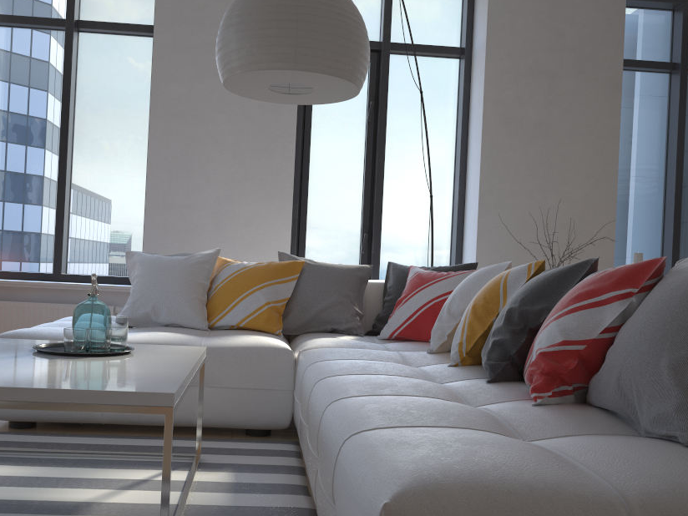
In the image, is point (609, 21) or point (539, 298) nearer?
point (539, 298)

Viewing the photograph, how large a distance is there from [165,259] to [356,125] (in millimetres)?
2220

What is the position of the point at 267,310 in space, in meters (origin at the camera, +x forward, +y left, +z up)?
(3.77, 0.39, -0.27)

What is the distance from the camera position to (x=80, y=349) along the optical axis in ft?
7.69

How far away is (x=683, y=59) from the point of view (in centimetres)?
579

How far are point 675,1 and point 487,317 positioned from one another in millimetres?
4253

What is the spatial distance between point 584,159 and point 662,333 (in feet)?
12.9

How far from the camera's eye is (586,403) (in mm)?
1994

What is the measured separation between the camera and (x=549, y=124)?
531 cm

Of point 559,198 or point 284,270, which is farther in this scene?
point 559,198

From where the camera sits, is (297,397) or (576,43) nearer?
(297,397)

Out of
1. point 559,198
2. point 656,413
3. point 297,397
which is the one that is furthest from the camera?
point 559,198

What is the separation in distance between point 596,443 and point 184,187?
394cm

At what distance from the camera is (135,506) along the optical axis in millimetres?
2216

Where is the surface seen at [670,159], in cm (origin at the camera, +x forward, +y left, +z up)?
(585, -252, 76)

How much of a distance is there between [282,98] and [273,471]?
4.87 ft

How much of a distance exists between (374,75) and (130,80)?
181 cm

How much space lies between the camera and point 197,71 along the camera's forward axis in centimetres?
503

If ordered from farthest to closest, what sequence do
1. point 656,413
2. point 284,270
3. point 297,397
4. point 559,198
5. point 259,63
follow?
point 559,198
point 284,270
point 297,397
point 259,63
point 656,413

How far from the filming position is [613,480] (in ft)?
4.19

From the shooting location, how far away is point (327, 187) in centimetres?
559

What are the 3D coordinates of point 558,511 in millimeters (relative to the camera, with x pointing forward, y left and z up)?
(1159, -332, -393)

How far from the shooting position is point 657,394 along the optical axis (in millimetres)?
1598
